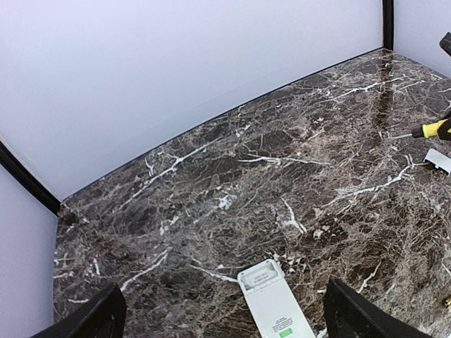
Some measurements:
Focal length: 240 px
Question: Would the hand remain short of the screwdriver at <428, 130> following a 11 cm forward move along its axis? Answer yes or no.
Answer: yes

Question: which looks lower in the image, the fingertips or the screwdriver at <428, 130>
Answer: the fingertips

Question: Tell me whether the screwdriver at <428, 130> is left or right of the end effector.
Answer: right

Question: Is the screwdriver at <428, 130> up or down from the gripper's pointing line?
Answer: up

